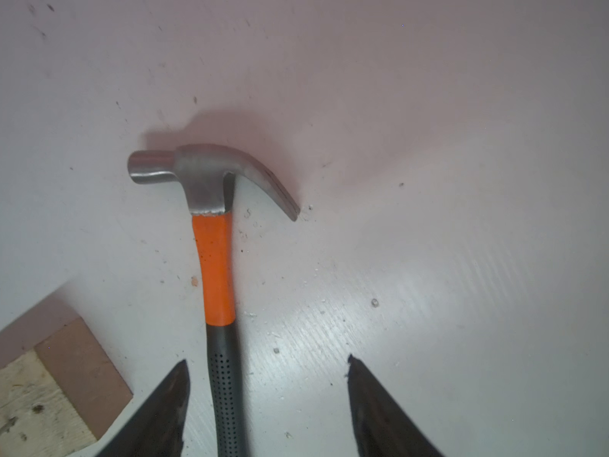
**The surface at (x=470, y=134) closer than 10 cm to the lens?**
Nope

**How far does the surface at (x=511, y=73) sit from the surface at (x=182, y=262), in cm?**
About 22.3 cm

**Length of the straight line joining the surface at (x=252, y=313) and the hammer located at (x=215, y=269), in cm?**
About 4.3 cm

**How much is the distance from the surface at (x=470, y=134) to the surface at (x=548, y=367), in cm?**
About 14.5 cm

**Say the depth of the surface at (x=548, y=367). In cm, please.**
About 18.2 cm

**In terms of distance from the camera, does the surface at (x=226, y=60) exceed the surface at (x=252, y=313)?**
Nope

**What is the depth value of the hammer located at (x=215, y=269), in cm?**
About 16.6 cm

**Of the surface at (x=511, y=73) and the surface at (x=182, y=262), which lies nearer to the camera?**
The surface at (x=511, y=73)

